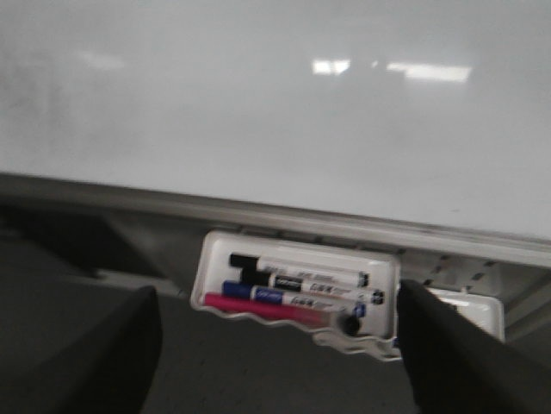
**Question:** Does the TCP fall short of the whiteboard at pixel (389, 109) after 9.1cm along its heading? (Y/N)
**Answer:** Y.

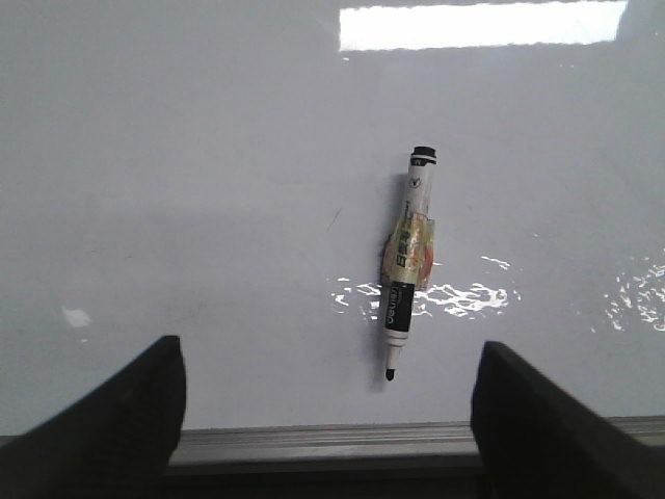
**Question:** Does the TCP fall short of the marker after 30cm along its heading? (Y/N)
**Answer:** N.

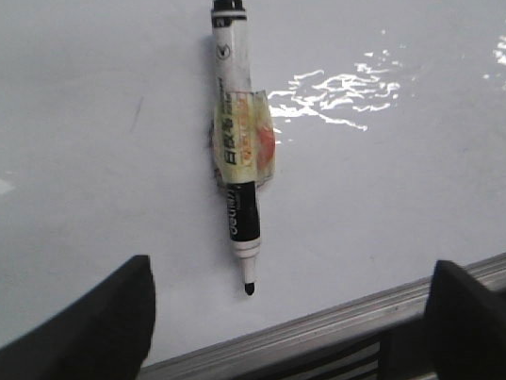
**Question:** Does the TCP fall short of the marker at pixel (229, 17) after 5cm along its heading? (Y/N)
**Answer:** Y.

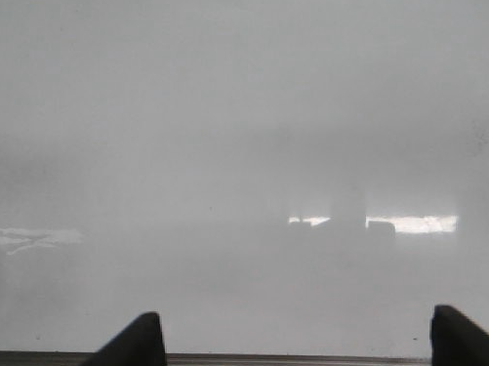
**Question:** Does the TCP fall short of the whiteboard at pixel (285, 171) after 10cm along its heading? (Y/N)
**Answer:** Y.

